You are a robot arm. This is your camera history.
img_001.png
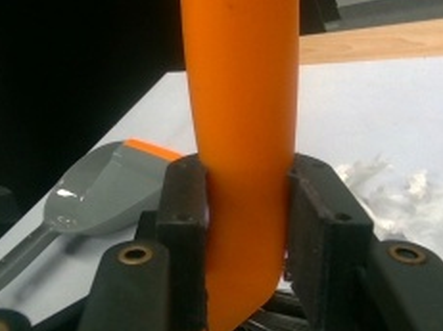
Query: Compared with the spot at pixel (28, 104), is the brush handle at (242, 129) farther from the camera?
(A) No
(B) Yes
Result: A
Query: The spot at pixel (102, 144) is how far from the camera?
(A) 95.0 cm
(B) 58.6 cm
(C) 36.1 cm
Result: B
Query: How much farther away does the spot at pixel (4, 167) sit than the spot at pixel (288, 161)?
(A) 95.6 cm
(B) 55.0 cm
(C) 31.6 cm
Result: A
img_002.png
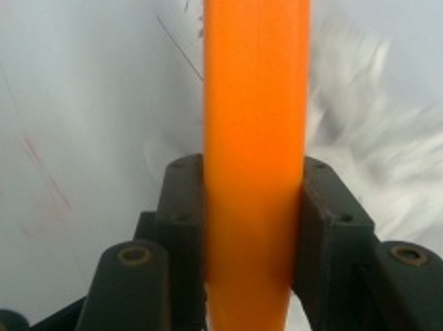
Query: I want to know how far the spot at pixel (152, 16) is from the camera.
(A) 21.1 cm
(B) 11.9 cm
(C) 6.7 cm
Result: A
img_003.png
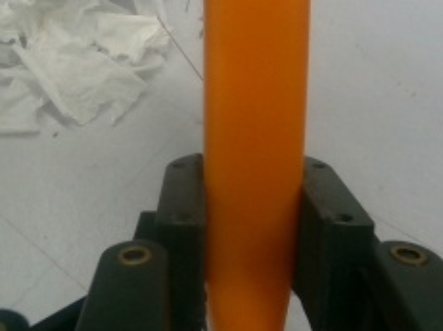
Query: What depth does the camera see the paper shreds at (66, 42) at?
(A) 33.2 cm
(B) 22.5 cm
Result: B
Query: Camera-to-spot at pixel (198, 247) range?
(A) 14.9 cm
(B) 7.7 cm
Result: B
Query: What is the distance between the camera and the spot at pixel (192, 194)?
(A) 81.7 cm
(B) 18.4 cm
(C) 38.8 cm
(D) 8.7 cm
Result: D
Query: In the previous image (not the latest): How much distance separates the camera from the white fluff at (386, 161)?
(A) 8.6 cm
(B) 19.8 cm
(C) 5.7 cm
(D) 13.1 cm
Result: B
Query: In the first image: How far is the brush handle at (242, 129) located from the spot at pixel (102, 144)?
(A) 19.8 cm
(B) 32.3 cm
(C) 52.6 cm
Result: C
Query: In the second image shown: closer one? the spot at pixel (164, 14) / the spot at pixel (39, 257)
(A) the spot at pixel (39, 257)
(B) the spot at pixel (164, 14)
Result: A
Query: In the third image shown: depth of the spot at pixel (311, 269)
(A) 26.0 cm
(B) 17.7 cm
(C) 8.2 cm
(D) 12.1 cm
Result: C
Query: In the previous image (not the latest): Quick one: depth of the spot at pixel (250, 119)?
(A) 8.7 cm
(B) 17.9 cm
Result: A
